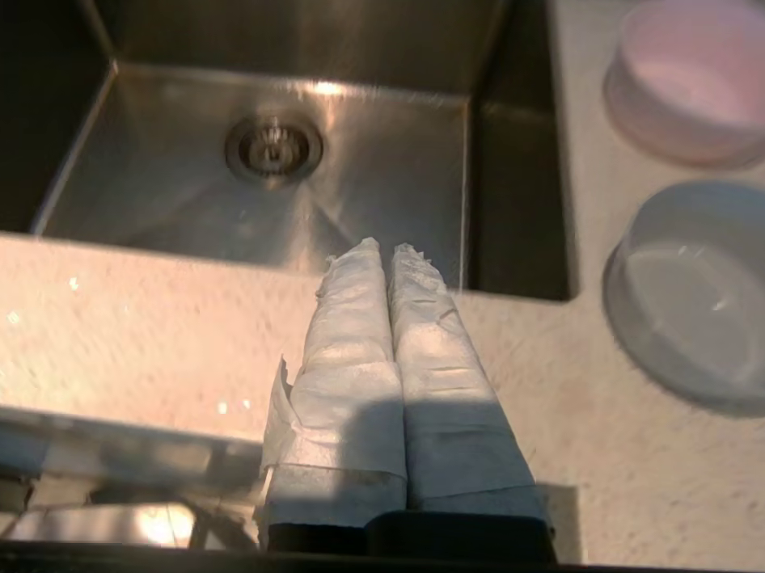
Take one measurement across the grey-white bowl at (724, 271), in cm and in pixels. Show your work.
Physical size: about 12.4 cm
Endpoints: (724, 182), (724, 411)
Apparent size = 411 - 182 = 229 px
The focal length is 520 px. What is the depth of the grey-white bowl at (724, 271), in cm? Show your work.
Distance from the camera = focal length * physical size / apparent size = 520 * 12.4 / 229 = 28.2 cm
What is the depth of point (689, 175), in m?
0.347
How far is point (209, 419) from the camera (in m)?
0.256
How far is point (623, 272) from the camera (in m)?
0.270
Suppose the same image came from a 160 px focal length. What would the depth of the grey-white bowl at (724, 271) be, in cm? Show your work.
Distance from the camera = focal length * physical size / apparent size = 160 * 12.4 / 229 = 8.7 cm
